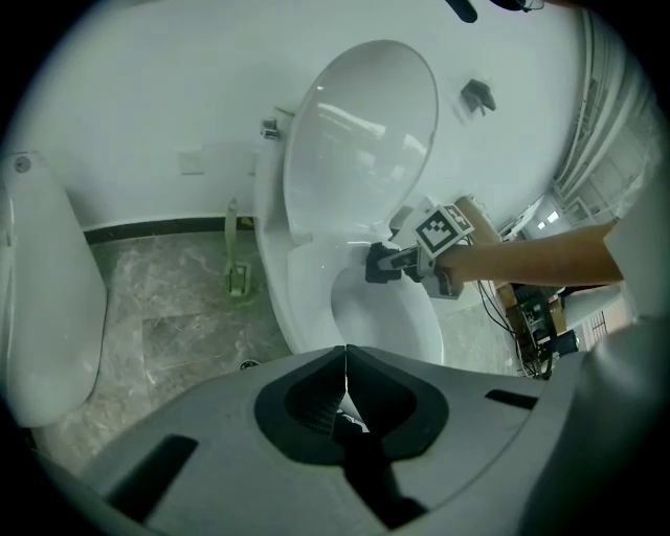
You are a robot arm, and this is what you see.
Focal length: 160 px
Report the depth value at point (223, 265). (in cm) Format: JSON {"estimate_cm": 58.5}
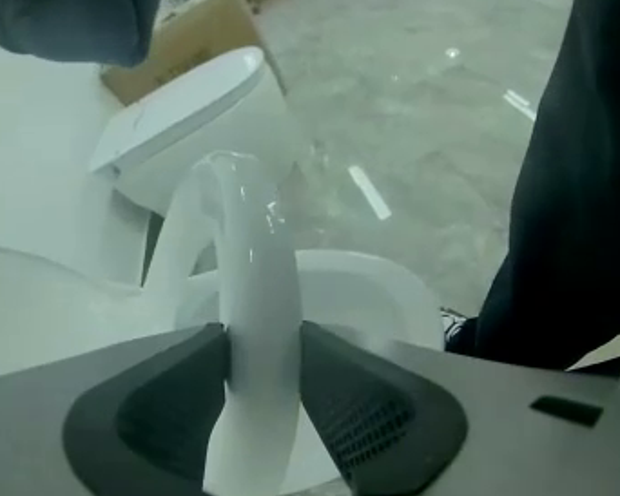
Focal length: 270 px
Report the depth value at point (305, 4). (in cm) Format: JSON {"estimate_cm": 197.7}
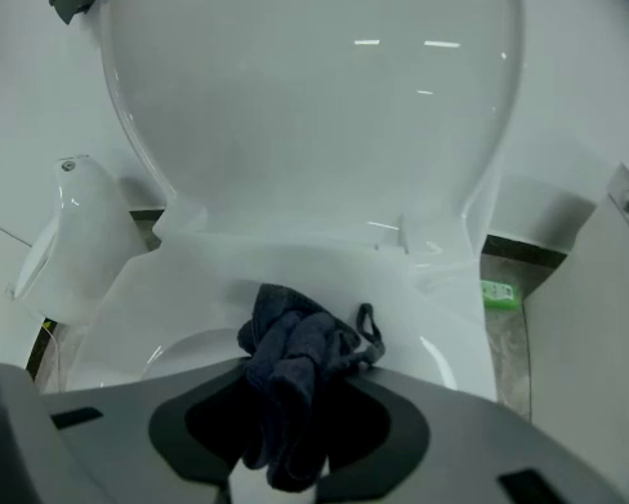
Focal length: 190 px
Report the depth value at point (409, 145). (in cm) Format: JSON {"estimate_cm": 12.3}
